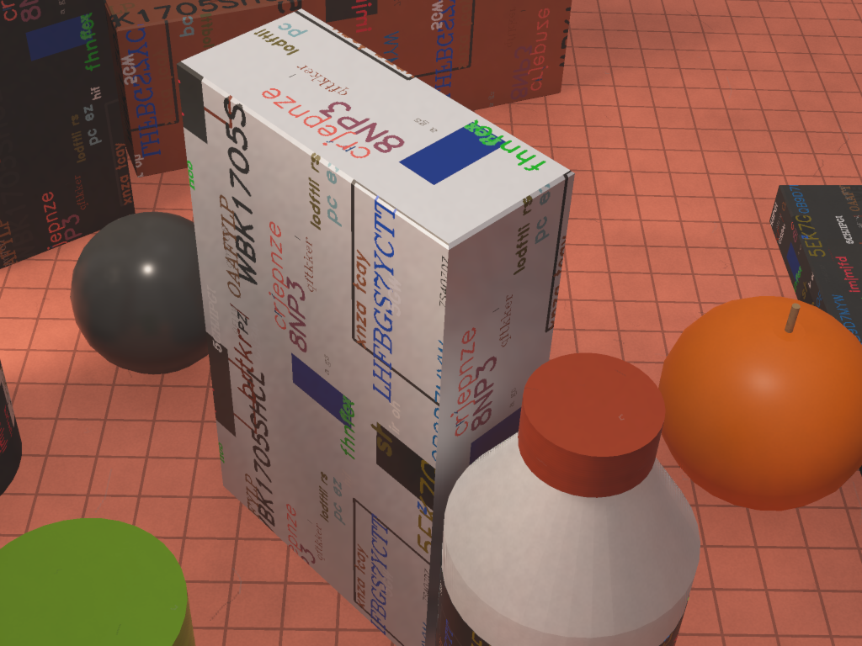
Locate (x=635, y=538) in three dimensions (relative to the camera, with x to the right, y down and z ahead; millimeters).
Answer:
(44, 46, 284)

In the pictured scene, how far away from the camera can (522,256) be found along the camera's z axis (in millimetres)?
301

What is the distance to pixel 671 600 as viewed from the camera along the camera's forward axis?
29.2 cm

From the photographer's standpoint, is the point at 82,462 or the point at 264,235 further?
the point at 82,462

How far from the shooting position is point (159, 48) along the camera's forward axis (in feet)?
1.700

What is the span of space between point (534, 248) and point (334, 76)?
6.7 cm

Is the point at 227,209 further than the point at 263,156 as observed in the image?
Yes

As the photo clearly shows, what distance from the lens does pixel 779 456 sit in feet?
1.302

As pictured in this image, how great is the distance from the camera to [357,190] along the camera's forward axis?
0.292m

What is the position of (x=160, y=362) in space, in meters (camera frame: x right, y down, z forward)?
(-0.092, 0.013, 0.447)

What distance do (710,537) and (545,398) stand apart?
0.566ft

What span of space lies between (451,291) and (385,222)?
2.1cm

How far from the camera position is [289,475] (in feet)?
1.287

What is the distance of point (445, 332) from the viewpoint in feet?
0.965

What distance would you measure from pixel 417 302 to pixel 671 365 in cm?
15.0

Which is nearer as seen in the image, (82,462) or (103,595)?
(103,595)

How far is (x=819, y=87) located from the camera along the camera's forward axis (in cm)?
62.5
